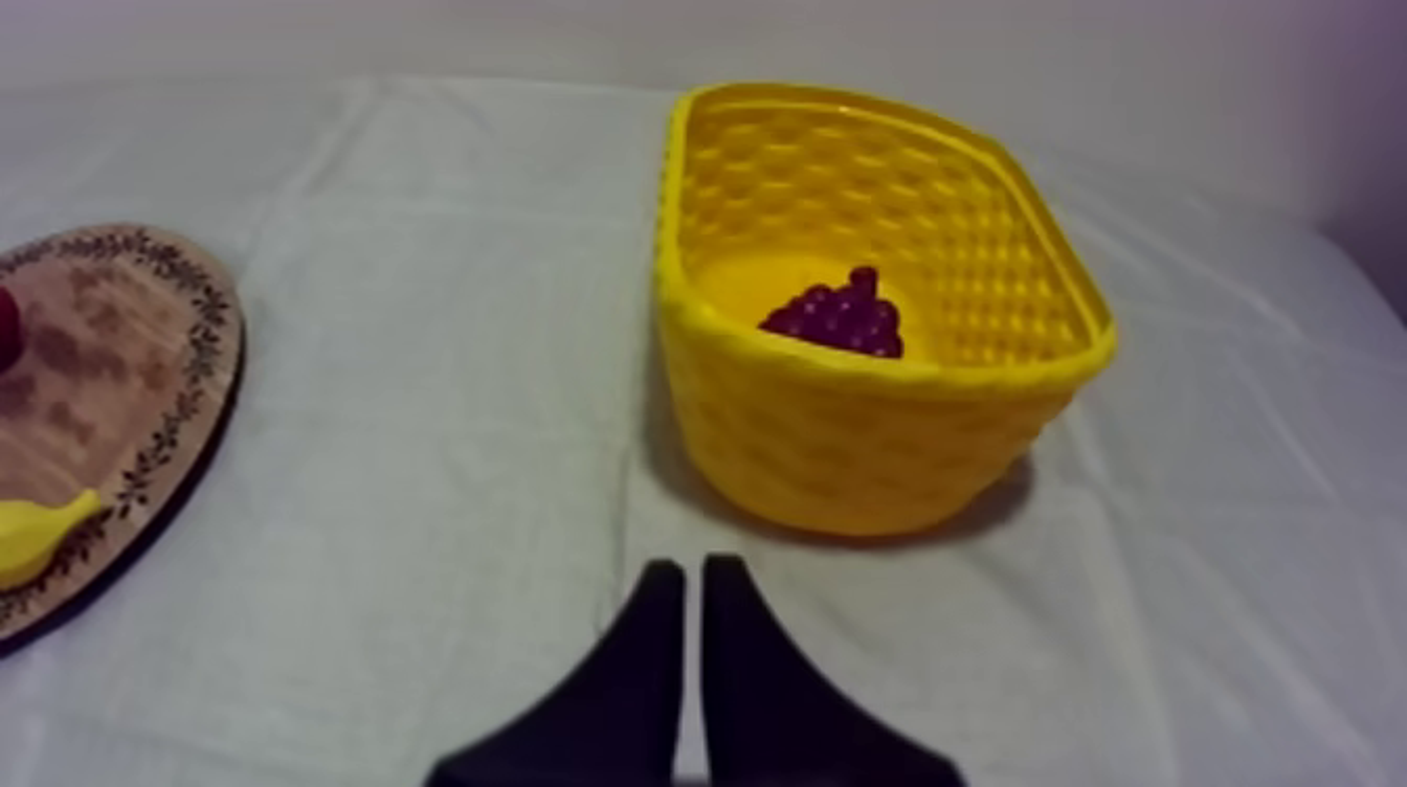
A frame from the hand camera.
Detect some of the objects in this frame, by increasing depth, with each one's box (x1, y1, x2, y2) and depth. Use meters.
- brown decorated plate: [0, 224, 243, 655]; 0.329 m
- purple grape bunch: [760, 266, 904, 358]; 0.367 m
- yellow plastic basket: [655, 84, 1116, 536]; 0.439 m

